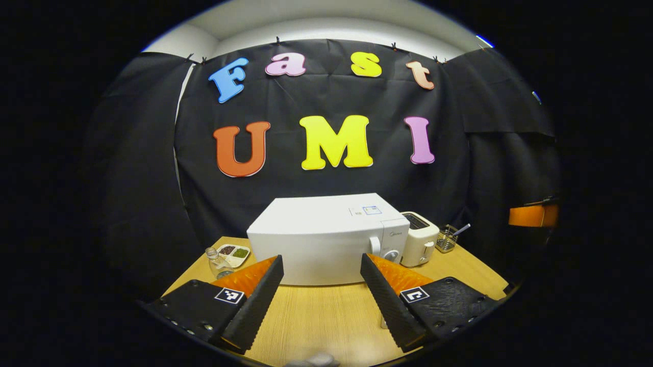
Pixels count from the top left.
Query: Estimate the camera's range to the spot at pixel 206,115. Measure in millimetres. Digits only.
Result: 598
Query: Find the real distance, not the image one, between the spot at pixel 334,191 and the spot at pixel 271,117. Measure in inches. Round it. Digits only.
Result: 20
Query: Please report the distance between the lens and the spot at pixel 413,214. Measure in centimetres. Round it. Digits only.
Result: 53
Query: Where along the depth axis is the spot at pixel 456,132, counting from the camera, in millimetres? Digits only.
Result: 686
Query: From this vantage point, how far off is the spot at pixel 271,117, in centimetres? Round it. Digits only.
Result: 67
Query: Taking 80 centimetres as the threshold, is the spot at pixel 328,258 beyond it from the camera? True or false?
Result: False.
